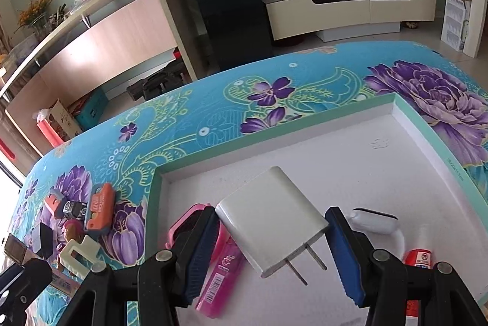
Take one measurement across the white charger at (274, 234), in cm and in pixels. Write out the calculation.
True size ≈ 3.9 cm
Endpoints: (245, 256), (313, 205)
Apparent size = √((313 − 245)² + (256 − 205)²) = 85 px
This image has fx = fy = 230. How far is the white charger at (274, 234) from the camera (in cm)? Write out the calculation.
Distance from the camera = focal length × true size / apparent size = 230 × 3.9 / 85 = 10.6 cm
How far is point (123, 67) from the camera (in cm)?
118.6
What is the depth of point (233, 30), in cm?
107.6
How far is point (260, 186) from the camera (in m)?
0.111
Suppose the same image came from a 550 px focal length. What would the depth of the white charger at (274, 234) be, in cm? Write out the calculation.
Distance from the camera = focal length × true size / apparent size = 550 × 3.9 / 85 = 25.2 cm
